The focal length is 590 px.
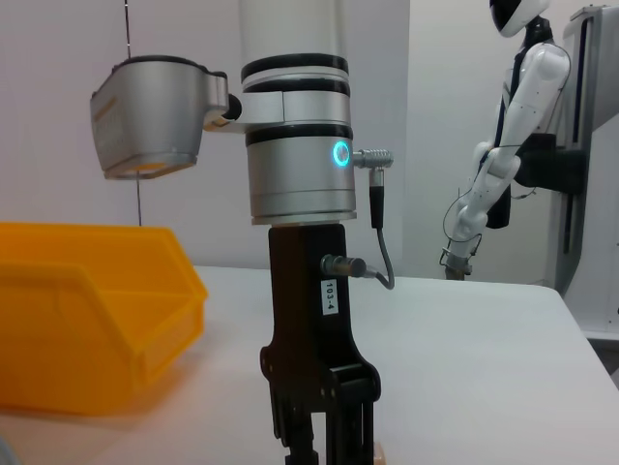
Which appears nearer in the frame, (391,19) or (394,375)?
(394,375)

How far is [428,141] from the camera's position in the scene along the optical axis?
7.850ft

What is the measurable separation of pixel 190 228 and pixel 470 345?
47.7 cm

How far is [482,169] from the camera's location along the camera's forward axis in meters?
1.844

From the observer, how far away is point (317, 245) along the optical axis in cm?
27.9

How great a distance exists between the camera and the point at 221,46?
0.834m

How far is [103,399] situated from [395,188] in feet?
1.665

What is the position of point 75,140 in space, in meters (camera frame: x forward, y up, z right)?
(0.889, 0.141, -0.340)

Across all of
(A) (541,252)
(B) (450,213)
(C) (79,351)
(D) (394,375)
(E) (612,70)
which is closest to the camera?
(C) (79,351)

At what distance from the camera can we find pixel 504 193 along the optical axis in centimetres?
191.5

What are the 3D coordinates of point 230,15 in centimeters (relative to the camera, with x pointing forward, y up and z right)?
(82.4, 30.5, -10.0)

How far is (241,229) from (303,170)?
608 millimetres

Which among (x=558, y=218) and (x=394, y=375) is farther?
(x=558, y=218)

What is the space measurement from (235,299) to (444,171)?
184.1 centimetres

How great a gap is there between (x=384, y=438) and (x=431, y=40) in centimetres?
214.8

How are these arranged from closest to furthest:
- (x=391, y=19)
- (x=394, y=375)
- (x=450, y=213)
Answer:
(x=394, y=375) → (x=391, y=19) → (x=450, y=213)

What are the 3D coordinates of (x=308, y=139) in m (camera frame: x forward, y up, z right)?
(0.273, 0.044, 0.002)

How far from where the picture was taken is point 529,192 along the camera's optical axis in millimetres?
2263

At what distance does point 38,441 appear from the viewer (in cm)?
41.2

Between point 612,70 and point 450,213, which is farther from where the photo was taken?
point 450,213

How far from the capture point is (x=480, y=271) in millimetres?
2429

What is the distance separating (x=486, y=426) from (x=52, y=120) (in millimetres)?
757

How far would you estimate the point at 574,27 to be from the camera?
6.088 ft
